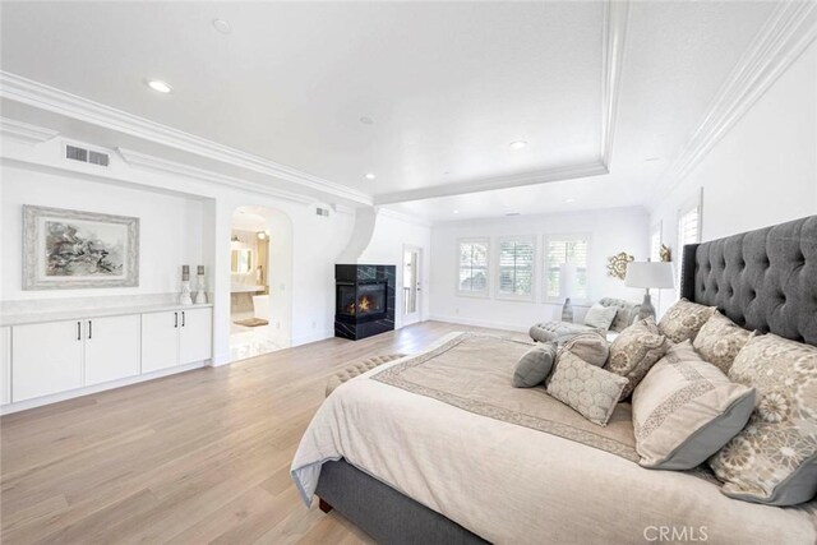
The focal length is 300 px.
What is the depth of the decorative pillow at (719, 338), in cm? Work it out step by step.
Endpoints: (733, 322), (705, 361)
Physical size ≈ 22.9 cm
Apparent size = √((733 - 705)² + (361 - 322)²) = 48 px
Distance = focal length × physical size / apparent size = 300 × 22.9 / 48 = 143.1 cm
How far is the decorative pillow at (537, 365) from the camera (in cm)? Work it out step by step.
Endpoints: (534, 345), (534, 387)
Physical size ≈ 25.0 cm
Apparent size = 387 - 345 = 42 px
Distance = focal length × physical size / apparent size = 300 × 25.0 / 42 = 178.6 cm
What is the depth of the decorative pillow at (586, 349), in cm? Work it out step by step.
Endpoints: (559, 344), (608, 359)
Physical size ≈ 29.3 cm
Apparent size = √((608 - 559)² + (359 - 344)²) = 51 px
Distance = focal length × physical size / apparent size = 300 × 29.3 / 51 = 172.4 cm
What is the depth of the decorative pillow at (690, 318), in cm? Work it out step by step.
Endpoints: (659, 330), (716, 308)
Physical size ≈ 38.3 cm
Apparent size = √((716 - 659)² + (330 - 308)²) = 61 px
Distance = focal length × physical size / apparent size = 300 × 38.3 / 61 = 188.4 cm
